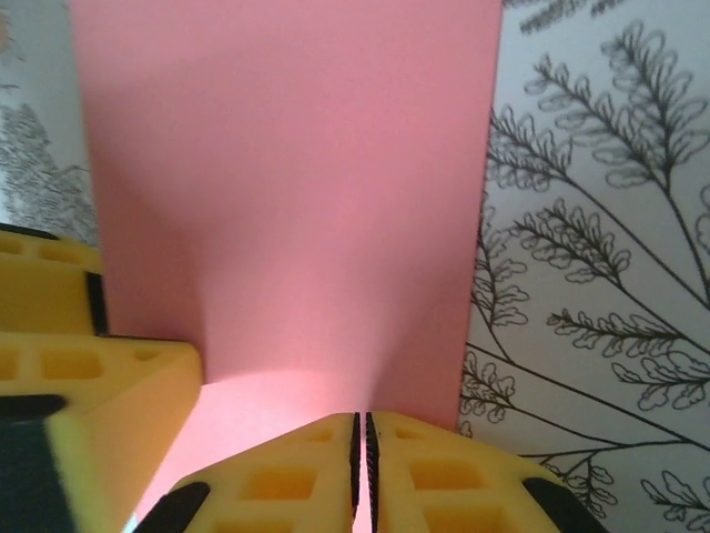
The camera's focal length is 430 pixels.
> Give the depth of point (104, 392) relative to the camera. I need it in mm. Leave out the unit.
75
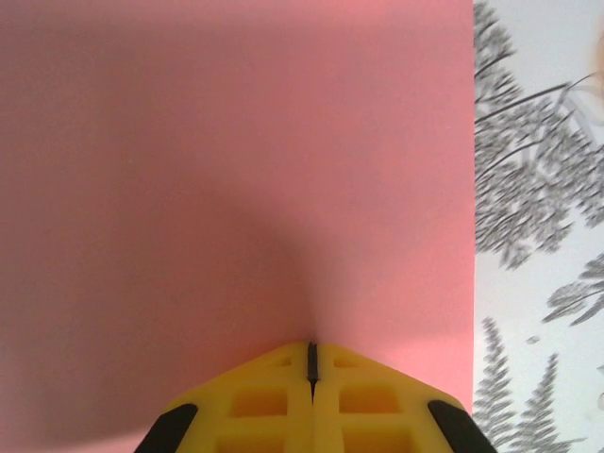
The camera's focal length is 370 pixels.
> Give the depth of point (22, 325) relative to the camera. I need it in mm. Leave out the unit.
81
